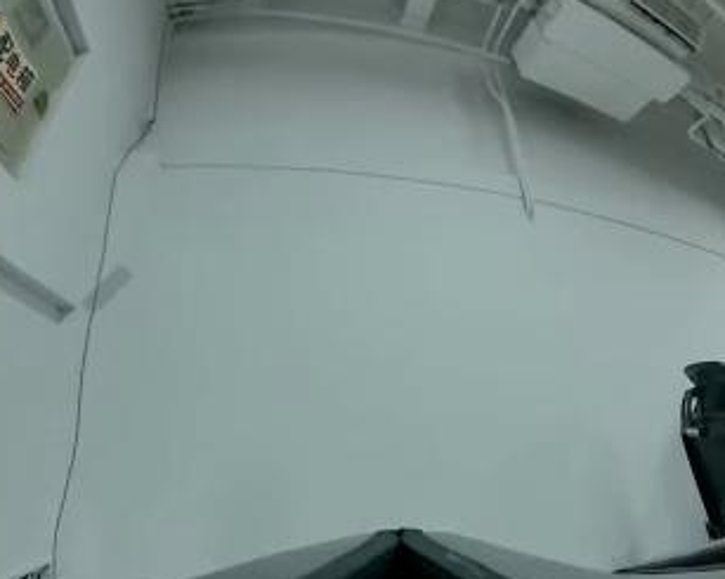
The point at 610,100 from the point at 126,235, distance? Measure in meters.

2.434 m

I'd like to know which is nearer the camera: the point at 324,530 or the point at 610,100.

the point at 324,530

What's the straight distance from the point at 324,530 over to the point at 527,303? Measure in meters.

1.142 m

what depth is the point at 303,471 at
Measure in meters.

0.984 m

What's the z-distance of the point at 497,225 from the camera? Measure in meters.

1.489 m

